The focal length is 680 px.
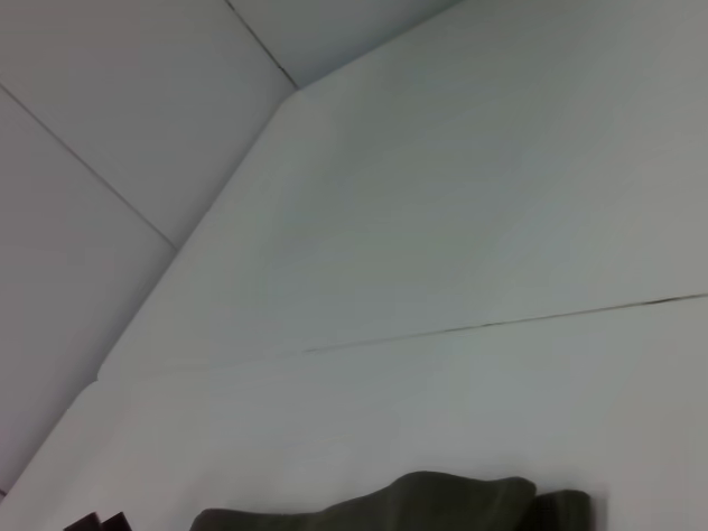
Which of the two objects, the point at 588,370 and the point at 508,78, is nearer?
the point at 588,370

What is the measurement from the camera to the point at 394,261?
1.904 ft

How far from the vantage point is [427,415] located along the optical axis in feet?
1.400

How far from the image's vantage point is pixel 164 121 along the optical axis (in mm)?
1010

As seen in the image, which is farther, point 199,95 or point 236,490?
point 199,95

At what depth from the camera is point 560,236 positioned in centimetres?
46.5

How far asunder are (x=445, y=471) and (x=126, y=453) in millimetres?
394

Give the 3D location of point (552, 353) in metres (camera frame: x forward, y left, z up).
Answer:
(0.397, -0.116, -0.051)

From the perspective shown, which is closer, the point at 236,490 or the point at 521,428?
the point at 521,428

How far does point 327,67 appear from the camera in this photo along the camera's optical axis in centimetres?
110.9

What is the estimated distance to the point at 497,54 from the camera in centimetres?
74.2

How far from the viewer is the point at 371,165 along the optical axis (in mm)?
754

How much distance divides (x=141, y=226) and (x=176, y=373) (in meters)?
0.325

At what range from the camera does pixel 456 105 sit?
71.8 cm

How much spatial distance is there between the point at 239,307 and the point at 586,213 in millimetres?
390

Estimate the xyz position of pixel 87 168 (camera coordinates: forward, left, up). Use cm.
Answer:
(91.9, 35.5, 13.0)

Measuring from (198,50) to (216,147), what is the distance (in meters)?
0.149
